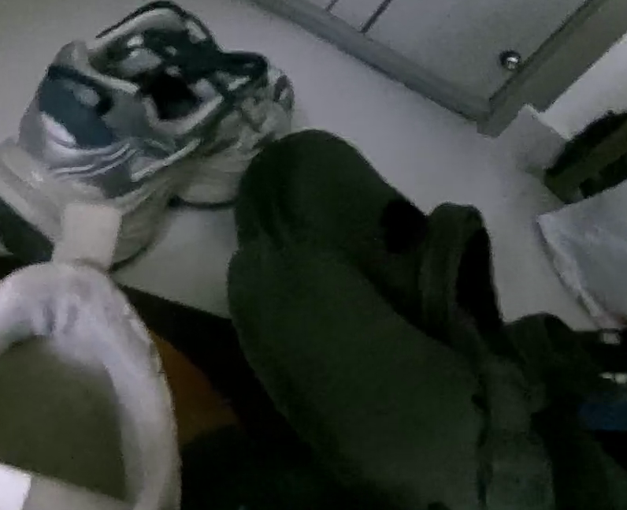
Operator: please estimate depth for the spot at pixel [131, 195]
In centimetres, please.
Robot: around 29cm
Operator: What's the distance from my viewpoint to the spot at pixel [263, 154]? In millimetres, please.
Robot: around 379mm
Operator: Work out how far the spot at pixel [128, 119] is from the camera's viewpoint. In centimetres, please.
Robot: around 25cm
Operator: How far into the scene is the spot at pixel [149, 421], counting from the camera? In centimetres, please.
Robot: around 18cm
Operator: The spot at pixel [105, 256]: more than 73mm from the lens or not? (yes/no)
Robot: yes
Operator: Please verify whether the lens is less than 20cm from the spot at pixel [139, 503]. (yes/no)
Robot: yes
